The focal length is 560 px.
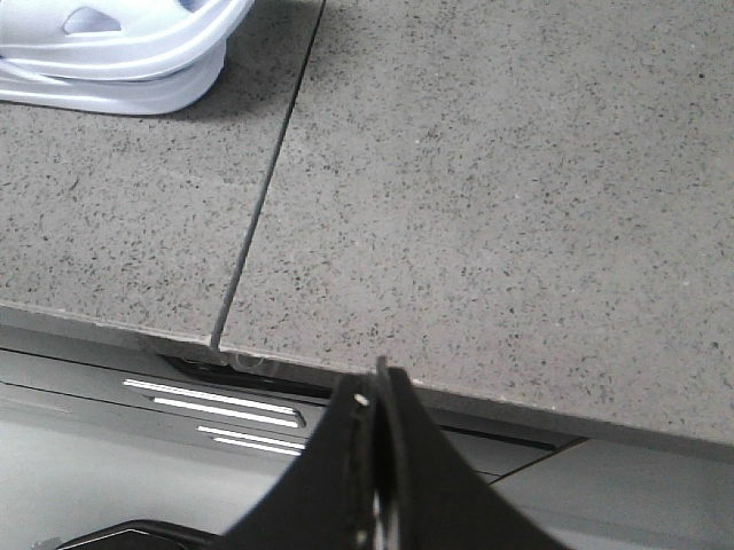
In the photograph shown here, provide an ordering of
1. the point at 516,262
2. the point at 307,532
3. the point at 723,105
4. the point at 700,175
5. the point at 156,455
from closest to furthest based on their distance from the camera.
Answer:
the point at 307,532 → the point at 516,262 → the point at 700,175 → the point at 723,105 → the point at 156,455

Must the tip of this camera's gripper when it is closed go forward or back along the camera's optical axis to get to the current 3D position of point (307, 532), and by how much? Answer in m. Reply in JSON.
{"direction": "back", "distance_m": 0.053}

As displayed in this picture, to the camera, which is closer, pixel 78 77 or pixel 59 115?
pixel 78 77

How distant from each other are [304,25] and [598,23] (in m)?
0.187

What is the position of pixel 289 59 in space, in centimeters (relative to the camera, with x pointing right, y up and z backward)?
(-4.6, 12.6, -35.2)

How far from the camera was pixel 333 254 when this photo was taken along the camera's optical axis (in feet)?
0.957

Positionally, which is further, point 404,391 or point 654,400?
point 654,400

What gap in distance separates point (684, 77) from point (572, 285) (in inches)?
6.38

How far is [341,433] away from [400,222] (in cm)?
21.8

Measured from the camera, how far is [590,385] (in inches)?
10.22

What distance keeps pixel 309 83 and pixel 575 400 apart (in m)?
0.230

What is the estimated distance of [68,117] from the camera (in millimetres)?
334

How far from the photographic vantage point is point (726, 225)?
29.6cm

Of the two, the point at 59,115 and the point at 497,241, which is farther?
the point at 59,115

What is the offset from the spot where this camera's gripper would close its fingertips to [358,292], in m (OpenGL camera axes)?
(-0.006, 0.016, -0.166)

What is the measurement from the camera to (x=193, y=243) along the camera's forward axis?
0.295m

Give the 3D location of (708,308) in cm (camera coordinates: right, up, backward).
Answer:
(16.7, -2.3, -27.6)

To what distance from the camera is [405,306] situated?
0.913 ft

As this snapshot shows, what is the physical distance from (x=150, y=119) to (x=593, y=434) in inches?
11.53

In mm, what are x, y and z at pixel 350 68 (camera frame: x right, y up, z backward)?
(-8, 119, -348)

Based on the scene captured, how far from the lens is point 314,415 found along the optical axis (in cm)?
53.8

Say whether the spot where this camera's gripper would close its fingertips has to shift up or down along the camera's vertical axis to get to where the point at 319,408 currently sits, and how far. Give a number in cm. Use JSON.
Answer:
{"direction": "down", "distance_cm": 9.9}

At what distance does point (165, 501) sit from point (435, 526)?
1.195m

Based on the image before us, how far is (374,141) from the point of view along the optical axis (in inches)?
12.70

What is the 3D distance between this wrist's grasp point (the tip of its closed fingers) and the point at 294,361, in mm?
156

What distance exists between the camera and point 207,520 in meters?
1.088

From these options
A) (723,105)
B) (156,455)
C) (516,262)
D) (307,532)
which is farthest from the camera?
(156,455)
